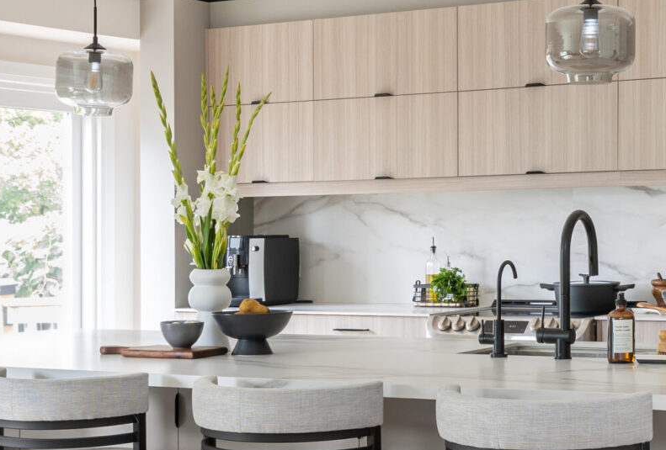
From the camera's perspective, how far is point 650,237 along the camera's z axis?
5.78 meters

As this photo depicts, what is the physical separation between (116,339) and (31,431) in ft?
2.28

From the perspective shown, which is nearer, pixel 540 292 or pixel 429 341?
pixel 429 341

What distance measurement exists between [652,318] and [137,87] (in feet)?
9.53

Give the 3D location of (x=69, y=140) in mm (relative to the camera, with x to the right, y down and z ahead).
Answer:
(-1294, -416, 6770)

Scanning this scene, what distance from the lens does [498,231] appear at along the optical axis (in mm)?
6217

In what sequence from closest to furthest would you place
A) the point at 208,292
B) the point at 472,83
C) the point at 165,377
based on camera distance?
the point at 165,377, the point at 208,292, the point at 472,83

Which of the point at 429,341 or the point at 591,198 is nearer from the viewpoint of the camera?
the point at 429,341

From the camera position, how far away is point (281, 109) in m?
6.40

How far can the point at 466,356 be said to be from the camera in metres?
3.68

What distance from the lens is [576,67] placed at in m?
3.47

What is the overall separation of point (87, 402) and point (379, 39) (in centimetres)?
322

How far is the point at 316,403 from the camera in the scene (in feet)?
9.58

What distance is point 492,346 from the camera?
13.0 feet

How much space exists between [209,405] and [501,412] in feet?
2.45

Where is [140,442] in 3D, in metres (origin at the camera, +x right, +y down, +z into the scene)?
(-0.47, 0.54, 3.31)

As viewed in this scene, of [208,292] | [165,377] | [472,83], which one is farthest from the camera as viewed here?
[472,83]

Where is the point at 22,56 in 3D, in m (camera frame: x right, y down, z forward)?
(-1.44, -0.78, 6.46)

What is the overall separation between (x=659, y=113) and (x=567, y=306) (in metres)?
2.15

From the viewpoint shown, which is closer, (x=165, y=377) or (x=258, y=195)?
(x=165, y=377)

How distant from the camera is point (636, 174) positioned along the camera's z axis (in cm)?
545

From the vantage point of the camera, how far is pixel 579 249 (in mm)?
5930

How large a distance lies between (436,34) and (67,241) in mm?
2165
